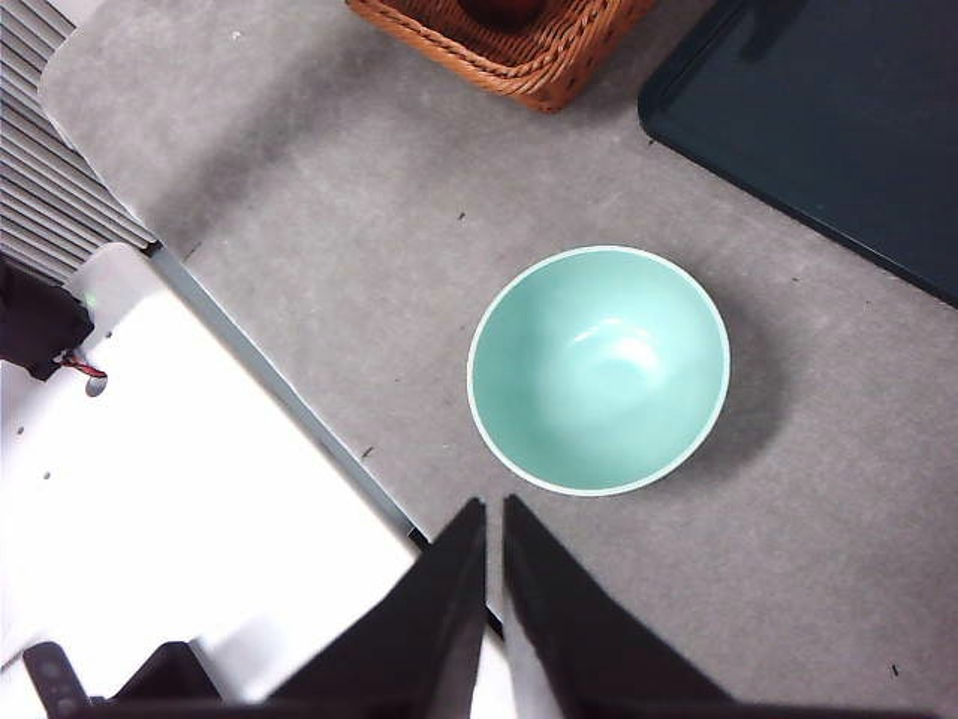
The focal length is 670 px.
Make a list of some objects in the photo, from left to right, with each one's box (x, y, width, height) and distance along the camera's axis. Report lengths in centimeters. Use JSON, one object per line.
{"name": "brown wicker basket", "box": [346, 0, 308, 112], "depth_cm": 36.7}
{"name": "mint green bowl", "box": [467, 246, 263, 250], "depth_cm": 36.1}
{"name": "black tray", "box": [639, 0, 319, 306], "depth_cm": 36.1}

